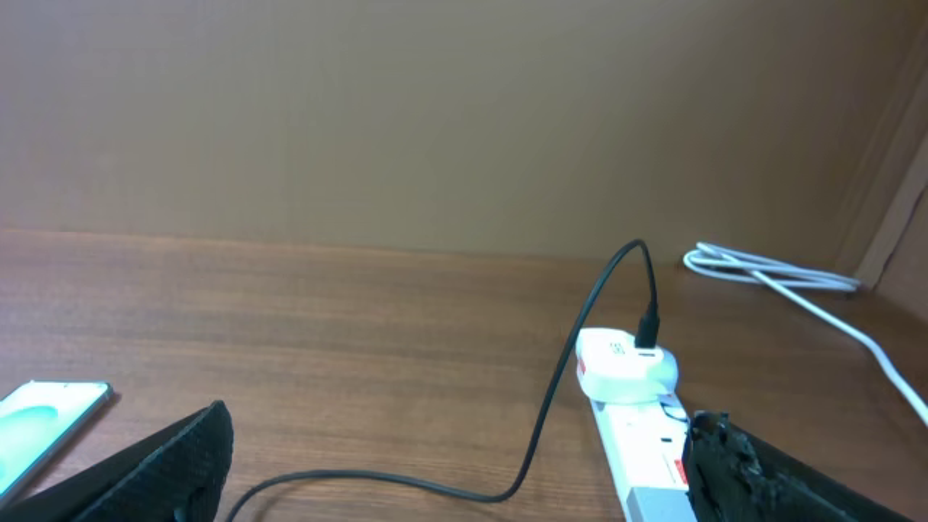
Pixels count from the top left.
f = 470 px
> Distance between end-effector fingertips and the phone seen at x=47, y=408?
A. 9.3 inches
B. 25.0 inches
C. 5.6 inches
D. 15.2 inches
D. 15.2 inches
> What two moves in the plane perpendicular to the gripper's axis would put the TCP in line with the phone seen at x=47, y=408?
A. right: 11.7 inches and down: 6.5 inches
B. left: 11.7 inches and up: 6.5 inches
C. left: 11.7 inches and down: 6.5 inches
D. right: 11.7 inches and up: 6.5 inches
C. left: 11.7 inches and down: 6.5 inches
